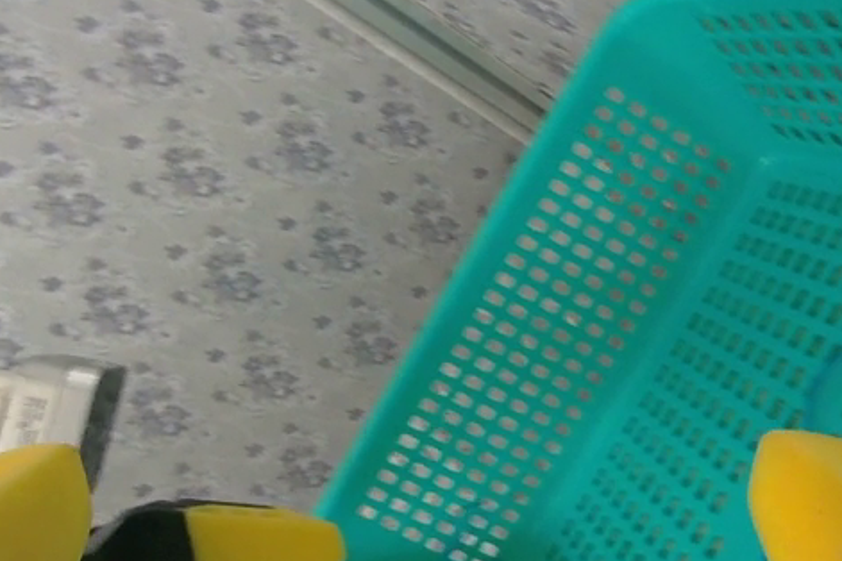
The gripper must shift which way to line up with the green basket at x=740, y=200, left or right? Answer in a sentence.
The side of the gripper that the green basket at x=740, y=200 is on is the right.
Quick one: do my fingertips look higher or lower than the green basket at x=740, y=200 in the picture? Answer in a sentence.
The fingertips are lower in the picture.
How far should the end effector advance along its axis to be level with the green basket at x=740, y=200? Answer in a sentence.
Counting only the direction the gripper points, the green basket at x=740, y=200 is ahead of the jaw tips by 0.250 m.
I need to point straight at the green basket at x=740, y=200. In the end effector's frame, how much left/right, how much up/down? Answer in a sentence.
In the tool frame, pointing the fingers straight at the green basket at x=740, y=200 calls for a shift of 0.167 m to the right and 0.076 m down.
